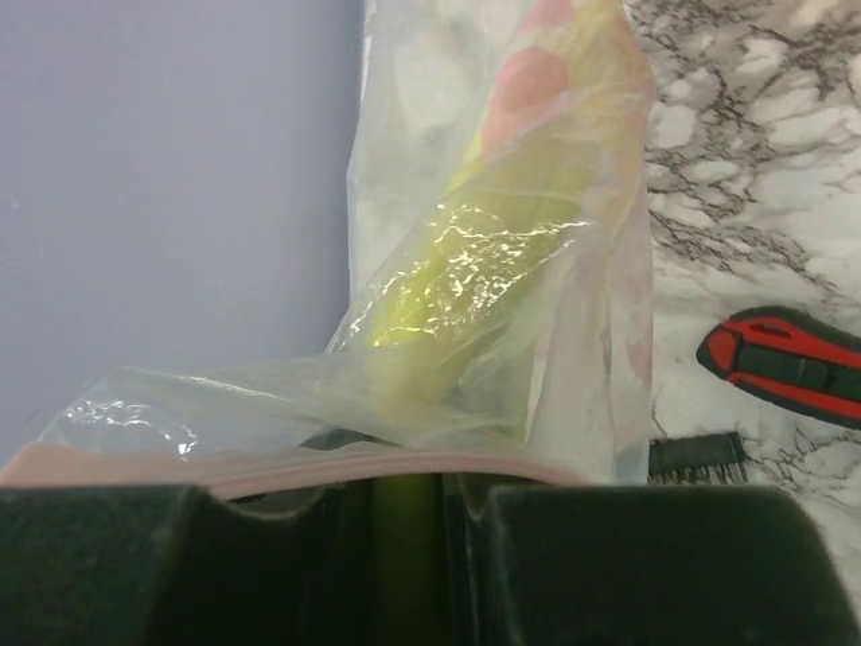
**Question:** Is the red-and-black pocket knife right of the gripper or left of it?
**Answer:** right

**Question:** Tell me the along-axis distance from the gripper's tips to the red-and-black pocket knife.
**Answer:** about 0.05 meters

